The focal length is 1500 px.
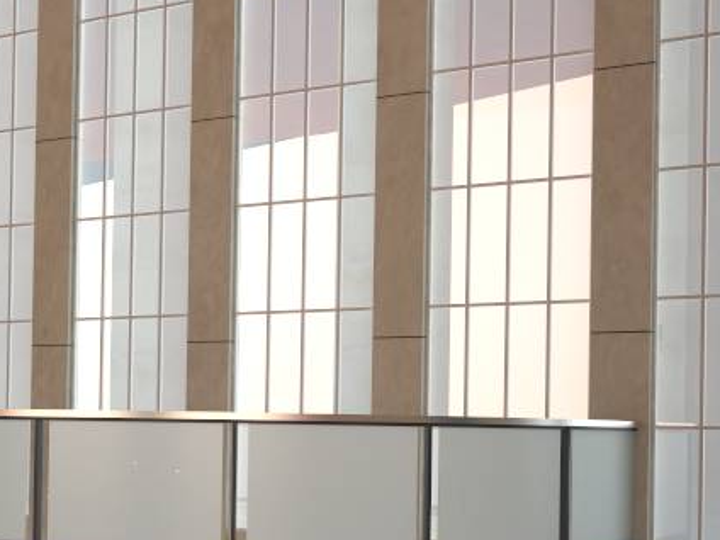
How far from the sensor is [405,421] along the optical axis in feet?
55.4

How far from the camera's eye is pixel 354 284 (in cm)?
2244

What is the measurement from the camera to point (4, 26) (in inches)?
1039

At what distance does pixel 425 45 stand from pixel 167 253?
5.37m

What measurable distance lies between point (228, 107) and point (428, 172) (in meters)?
3.63

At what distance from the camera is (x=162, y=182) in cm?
2431

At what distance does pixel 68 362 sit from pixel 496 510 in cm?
996

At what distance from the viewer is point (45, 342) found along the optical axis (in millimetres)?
25069

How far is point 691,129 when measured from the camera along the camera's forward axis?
66.5 ft

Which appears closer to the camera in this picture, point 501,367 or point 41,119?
point 501,367

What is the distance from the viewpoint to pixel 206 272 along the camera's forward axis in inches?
928

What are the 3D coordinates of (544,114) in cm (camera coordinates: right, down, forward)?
(248, -209, 2127)

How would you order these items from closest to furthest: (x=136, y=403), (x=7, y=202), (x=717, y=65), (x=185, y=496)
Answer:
(x=185, y=496) < (x=717, y=65) < (x=136, y=403) < (x=7, y=202)

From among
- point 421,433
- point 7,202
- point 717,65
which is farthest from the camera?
point 7,202

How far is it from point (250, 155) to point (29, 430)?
6.22 metres

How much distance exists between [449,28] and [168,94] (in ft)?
16.2

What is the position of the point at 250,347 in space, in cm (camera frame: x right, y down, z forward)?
(-169, 119, 2322)

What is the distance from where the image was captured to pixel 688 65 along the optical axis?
66.8 ft

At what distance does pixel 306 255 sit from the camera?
22890mm

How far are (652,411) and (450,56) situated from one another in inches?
230

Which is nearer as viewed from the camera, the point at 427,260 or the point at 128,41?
the point at 427,260

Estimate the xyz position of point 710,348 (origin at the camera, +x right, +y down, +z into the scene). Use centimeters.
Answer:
(443, 103, 1981)
